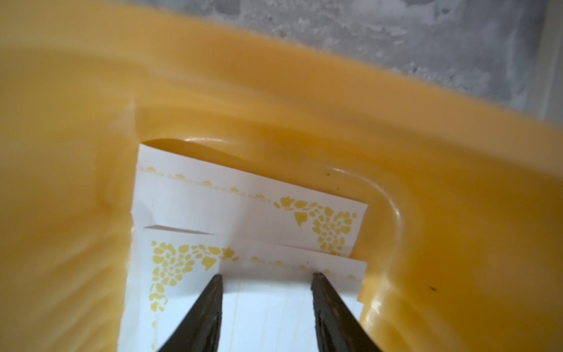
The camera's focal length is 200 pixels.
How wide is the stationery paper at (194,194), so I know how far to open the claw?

2.8cm

